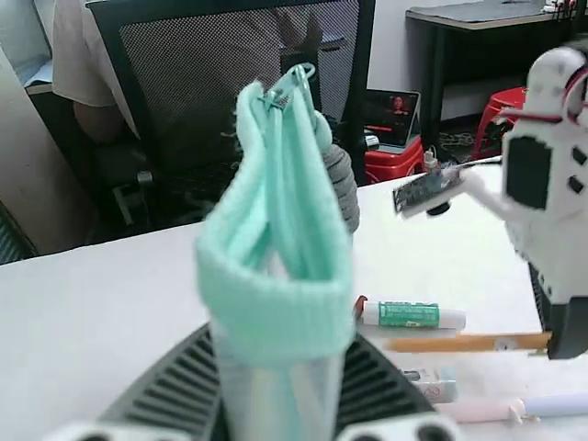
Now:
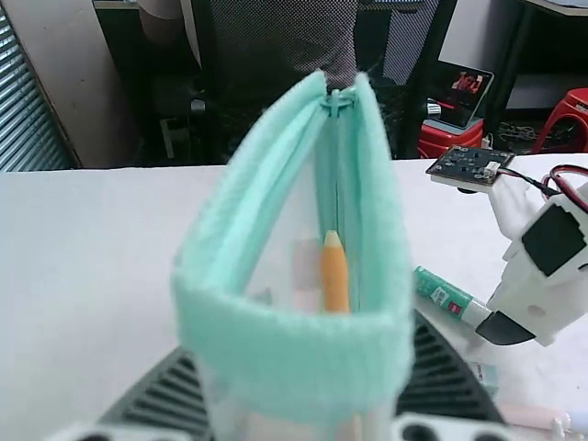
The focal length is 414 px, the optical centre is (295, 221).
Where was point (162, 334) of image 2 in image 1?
hidden
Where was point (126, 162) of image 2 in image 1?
[83, 240]
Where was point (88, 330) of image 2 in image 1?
[59, 417]
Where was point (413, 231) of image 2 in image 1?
[362, 256]
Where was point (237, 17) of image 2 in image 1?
[167, 86]
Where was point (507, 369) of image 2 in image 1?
[462, 370]
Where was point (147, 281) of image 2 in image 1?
[112, 357]
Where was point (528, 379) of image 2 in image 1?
[483, 376]
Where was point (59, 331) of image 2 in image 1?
[30, 424]
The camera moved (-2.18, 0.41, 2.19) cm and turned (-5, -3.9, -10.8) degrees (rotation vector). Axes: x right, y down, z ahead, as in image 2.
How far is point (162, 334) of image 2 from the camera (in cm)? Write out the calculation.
Match in image 1: hidden, so can't triangulate
Estimated depth ≈ 30.5 cm
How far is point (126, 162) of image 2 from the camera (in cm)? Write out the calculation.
Match in image 1: (83, 240)
Lens distortion: small
Corrected for the turn = (83, 240) rotated by (5, 3.9, 10.8) degrees = (120, 168)
Parallax in x = 120 - 126 = -6 px, too small to triangulate
Estimated depth ≈ 99.8 cm
